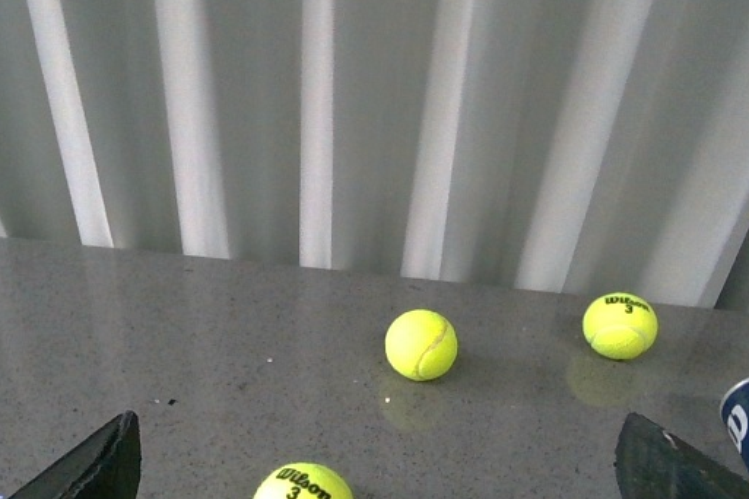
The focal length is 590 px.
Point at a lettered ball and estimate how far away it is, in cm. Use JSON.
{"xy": [621, 324], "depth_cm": 57.6}
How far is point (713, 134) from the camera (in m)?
0.606
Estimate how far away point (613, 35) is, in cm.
56.2
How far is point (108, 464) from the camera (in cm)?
8.5
